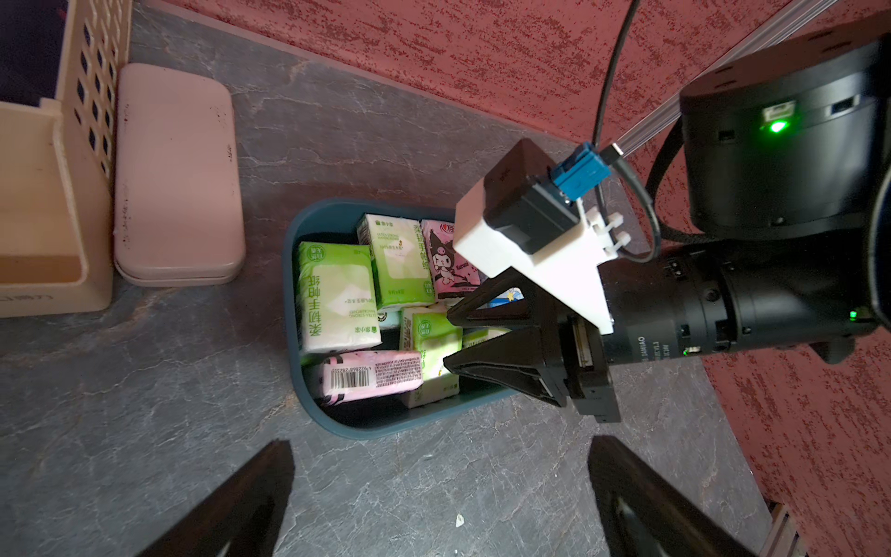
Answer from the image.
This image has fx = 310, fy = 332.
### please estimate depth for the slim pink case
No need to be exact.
About 22 centimeters.

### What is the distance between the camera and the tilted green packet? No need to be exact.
About 25 centimeters.

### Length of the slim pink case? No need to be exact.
About 16 centimeters.

